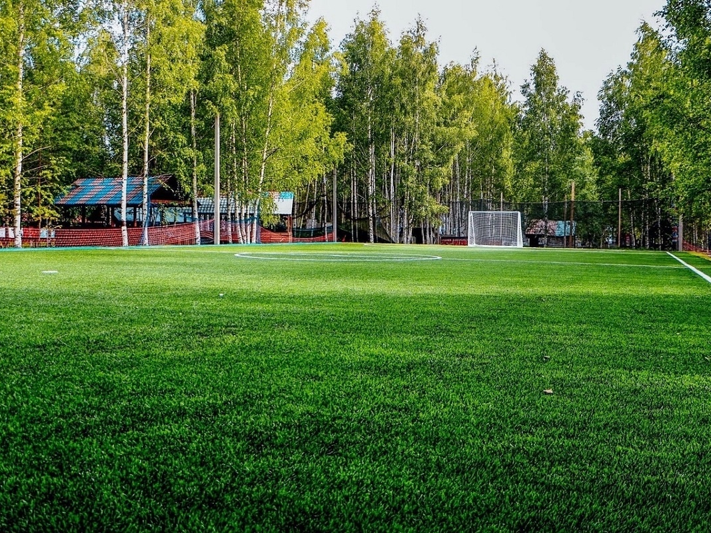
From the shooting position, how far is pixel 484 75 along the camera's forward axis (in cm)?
3874

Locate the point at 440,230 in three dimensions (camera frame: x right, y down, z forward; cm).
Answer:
(556, -234, 3594)

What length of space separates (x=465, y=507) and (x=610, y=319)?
2.86 meters

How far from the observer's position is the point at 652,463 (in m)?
1.33

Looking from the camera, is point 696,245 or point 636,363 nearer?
point 636,363

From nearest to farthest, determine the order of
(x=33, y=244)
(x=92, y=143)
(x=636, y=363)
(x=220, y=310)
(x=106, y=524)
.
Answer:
1. (x=106, y=524)
2. (x=636, y=363)
3. (x=220, y=310)
4. (x=33, y=244)
5. (x=92, y=143)

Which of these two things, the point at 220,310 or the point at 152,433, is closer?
the point at 152,433

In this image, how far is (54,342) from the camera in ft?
8.58

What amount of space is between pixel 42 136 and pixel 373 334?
74.2ft

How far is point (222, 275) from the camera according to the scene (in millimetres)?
6703

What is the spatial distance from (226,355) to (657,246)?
30.9 metres

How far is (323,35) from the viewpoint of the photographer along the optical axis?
2618 centimetres

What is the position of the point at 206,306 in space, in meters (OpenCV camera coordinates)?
(-1.06, 0.28, 3.93)

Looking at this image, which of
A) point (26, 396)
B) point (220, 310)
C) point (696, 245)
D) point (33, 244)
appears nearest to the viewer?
point (26, 396)

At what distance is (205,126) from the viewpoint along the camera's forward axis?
988 inches

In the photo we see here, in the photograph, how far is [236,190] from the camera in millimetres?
25112

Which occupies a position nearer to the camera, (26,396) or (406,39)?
(26,396)

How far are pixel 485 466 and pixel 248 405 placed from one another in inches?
30.6

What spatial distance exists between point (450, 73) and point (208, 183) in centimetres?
1824

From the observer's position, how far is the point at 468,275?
283 inches

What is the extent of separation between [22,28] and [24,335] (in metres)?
19.1

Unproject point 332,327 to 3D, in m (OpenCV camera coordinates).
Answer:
(-0.13, 0.35, 3.13)

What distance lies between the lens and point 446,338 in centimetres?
286
